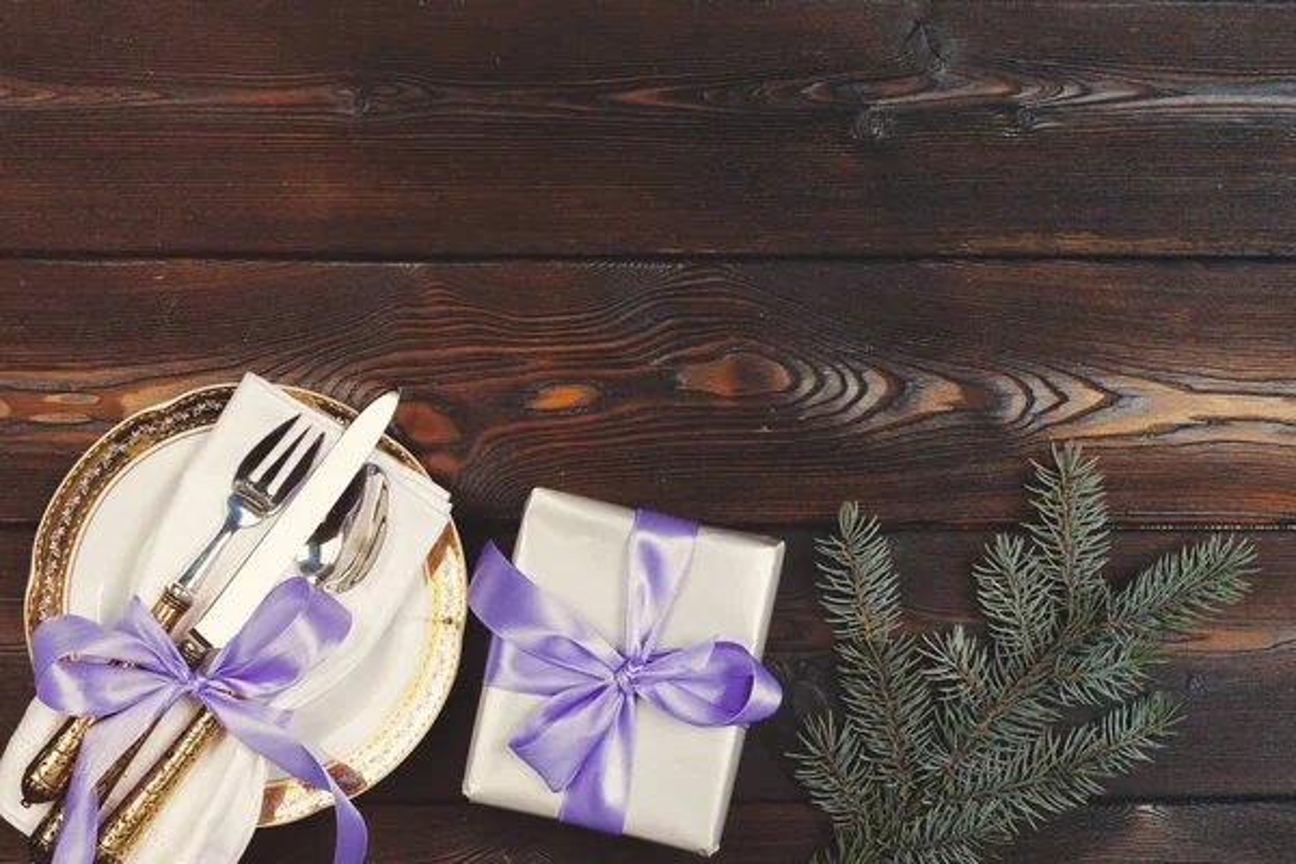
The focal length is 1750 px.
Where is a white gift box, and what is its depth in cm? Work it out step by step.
Position in the image: (599, 597)
Endpoints: (625, 830), (633, 515)
Span in pixels = √((633 - 625)² + (830 - 515)²) = 315 px
Actual span ≈ 14.1 cm
Distance from the camera = focal length · actual span / span in pixels = 1750 · 14.1 / 315 = 78.3 cm
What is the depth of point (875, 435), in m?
0.842
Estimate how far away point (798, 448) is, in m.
0.840
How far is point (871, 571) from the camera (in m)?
0.820
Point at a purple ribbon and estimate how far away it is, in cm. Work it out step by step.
Position in the image: (608, 670)
Endpoints: (487, 670), (776, 683)
Span in pixels = √((776 - 487)² + (683 - 670)²) = 289 px
Actual span ≈ 12.8 cm
Distance from the camera = focal length · actual span / span in pixels = 1750 · 12.8 / 289 = 77.5 cm
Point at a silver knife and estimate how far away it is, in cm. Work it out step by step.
Position in the image: (290, 530)
Endpoints: (189, 657), (398, 392)
Span in pixels = √((398 - 189)² + (657 - 392)²) = 337 px
Actual span ≈ 14.6 cm
Distance from the camera = focal length · actual span / span in pixels = 1750 · 14.6 / 337 = 75.8 cm
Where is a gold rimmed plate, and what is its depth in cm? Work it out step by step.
Position in the image: (115, 532)
Endpoints: (72, 471), (435, 718)
Span in pixels = √((435 - 72)² + (718 - 471)²) = 439 px
Actual span ≈ 19.7 cm
Distance from the camera = focal length · actual span / span in pixels = 1750 · 19.7 / 439 = 78.5 cm
